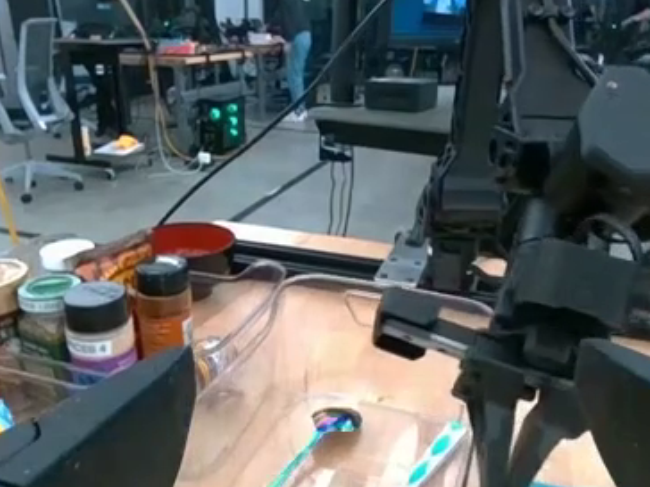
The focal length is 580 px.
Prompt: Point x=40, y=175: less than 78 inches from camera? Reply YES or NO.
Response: NO.

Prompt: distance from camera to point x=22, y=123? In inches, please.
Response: Estimated at 147 inches.

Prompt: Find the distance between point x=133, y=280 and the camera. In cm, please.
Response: Depth: 48 centimeters.

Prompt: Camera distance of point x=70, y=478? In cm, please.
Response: About 7 centimeters.

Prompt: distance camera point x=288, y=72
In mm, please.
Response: About 5339 millimeters from the camera.

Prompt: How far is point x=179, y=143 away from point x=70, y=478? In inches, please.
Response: Best guess: 190 inches.

